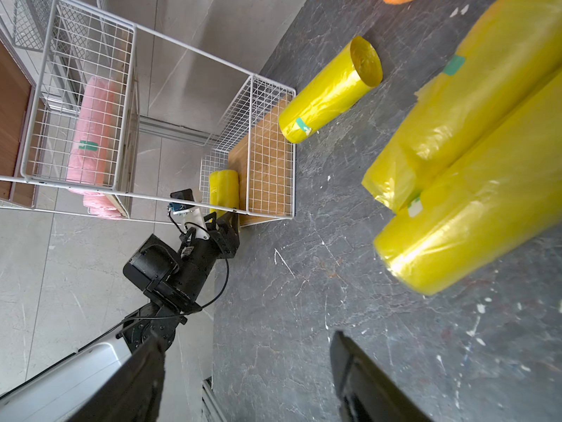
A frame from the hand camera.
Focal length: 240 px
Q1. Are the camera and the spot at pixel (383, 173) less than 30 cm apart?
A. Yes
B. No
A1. A.

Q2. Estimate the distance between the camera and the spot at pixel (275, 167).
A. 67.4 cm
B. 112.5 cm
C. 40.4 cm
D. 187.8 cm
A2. C.

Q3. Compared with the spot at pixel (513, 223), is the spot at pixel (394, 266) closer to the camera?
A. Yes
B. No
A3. B.

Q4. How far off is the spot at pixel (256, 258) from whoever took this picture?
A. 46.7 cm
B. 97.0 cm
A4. A.

